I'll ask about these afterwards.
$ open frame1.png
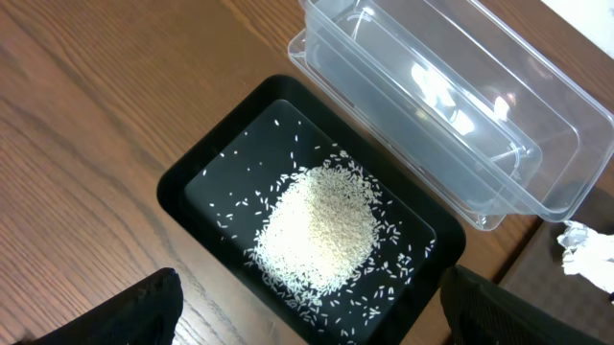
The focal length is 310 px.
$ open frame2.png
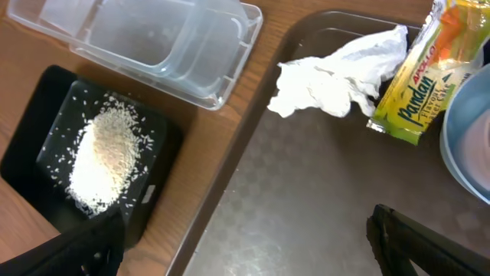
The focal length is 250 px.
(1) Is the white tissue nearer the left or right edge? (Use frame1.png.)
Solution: Right
